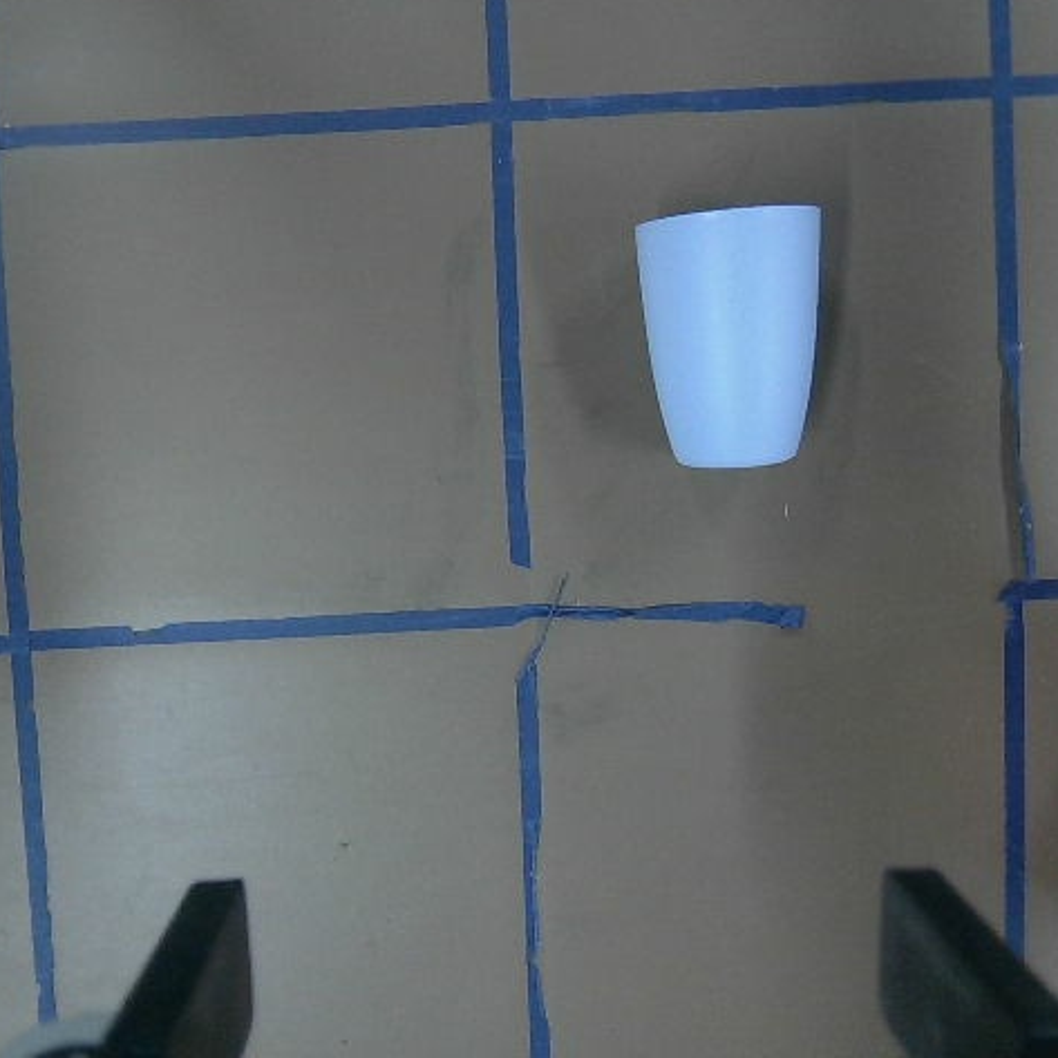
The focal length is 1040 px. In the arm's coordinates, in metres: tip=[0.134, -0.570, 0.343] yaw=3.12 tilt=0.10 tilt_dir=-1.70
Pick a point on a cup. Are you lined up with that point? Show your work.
Cup: pixel (732, 274)
Going straight down, the gripper lands at: (506, 641)
Gap right in the picture ≈ 0.095 m
Gap up in the picture ≈ 0.158 m
Picture right, in the arm's axes = (cos(yaw), sin(yaw)) = (cos(3.12), sin(3.12)) = (-1.000, 0.022)
Picture up, in the arm's axes = (-sin(yaw), cos(yaw)) = (-0.022, -1.000)
Move = gap right × picture right + gap up × picture up = 0.095 × (-1.000, 0.022) + 0.158 × (-0.022, -1.000) = (-0.098, -0.156) m
Target = tip + move = (0.134, -0.570) + (-0.098, -0.156) = (0.036, -0.726) m
Length of the move = √((-0.098)² + (-0.156)²) = 0.184 m
Lined up (within 0.02 m)? 0.184 ≥ 0.02, so no
